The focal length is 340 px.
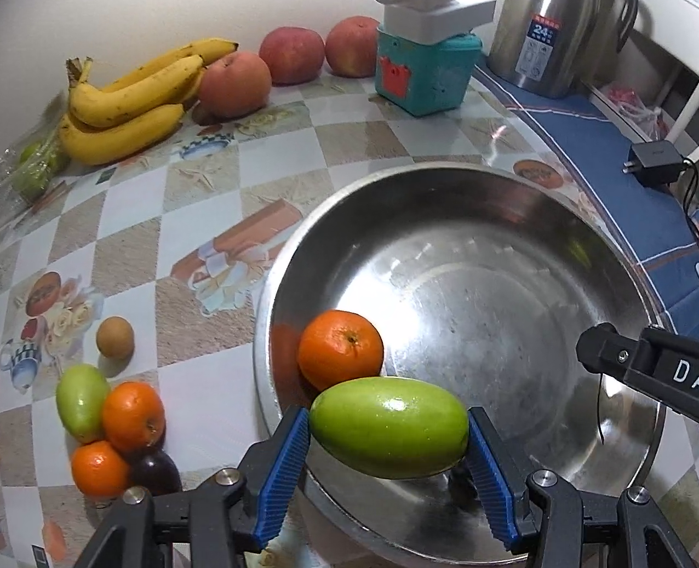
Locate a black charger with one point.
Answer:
[656,160]

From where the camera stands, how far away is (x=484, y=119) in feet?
0.98

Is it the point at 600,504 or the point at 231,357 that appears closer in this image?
the point at 600,504

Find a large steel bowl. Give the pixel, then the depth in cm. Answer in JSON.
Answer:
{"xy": [514, 195], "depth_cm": 20.7}

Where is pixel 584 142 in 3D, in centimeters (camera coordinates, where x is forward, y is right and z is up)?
(30.3, 26.9, 18.0)

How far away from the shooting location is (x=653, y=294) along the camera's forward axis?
0.20 m

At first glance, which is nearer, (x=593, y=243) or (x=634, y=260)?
(x=593, y=243)

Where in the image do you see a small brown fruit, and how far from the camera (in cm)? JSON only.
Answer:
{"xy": [115, 338], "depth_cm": 16.2}

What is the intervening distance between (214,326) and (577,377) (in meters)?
0.22

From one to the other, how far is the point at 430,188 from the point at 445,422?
0.512 ft

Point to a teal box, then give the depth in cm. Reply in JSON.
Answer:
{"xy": [426, 69], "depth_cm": 24.8}

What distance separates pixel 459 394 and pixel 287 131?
25.3 centimetres

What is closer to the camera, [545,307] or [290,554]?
[290,554]

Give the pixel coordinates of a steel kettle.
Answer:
[552,20]

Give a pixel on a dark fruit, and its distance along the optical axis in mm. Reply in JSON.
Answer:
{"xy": [158, 472], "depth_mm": 126}

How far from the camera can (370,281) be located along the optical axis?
0.20m

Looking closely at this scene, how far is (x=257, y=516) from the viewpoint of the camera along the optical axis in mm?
63

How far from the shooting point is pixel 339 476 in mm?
128

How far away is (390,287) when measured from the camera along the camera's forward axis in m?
0.20

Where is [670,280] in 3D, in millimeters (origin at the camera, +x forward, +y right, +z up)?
(205, 293, 15)

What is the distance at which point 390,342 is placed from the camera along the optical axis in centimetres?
18.0

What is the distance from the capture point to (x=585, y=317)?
0.607 feet

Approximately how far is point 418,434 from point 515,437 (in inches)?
3.73
